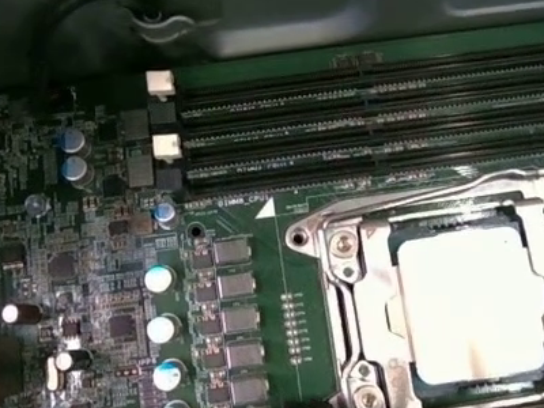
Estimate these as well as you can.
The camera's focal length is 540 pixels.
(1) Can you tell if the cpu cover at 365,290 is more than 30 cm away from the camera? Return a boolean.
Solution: False
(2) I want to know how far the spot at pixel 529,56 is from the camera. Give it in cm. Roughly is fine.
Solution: Roughly 18 cm.
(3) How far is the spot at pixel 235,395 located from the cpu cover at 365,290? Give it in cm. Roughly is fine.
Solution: Around 5 cm.
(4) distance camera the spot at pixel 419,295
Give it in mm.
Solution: About 159 mm from the camera.
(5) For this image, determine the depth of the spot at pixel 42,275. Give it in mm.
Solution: The depth is 169 mm.
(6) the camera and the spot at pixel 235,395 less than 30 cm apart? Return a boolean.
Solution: True
